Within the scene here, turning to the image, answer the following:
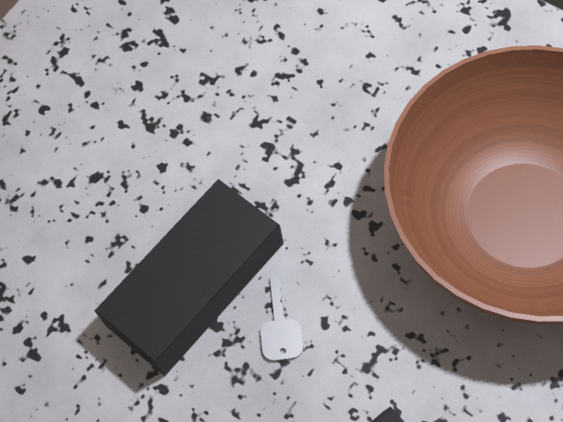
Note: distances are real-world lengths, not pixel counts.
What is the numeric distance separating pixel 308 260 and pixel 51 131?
20.9 centimetres

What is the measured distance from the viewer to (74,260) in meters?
0.68

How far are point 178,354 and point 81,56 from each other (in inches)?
9.65

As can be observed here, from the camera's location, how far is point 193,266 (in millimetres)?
640

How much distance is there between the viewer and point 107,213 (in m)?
0.70

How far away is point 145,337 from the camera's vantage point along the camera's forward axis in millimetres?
623

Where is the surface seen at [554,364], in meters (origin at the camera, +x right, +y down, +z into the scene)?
(0.167, 0.094, 0.628)

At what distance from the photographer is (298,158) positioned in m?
0.70

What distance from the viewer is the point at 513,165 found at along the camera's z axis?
0.68 m

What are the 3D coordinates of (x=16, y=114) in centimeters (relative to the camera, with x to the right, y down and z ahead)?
(-19.0, -6.9, 73.5)

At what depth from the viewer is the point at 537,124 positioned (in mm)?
682

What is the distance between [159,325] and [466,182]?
22.2cm

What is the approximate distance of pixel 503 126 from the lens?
684 millimetres

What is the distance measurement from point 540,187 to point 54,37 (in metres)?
0.37

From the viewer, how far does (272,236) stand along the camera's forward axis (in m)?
0.65

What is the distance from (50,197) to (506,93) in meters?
0.32

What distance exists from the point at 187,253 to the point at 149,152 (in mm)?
102

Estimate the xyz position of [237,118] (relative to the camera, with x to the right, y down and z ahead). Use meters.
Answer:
(-0.030, -0.065, 0.718)
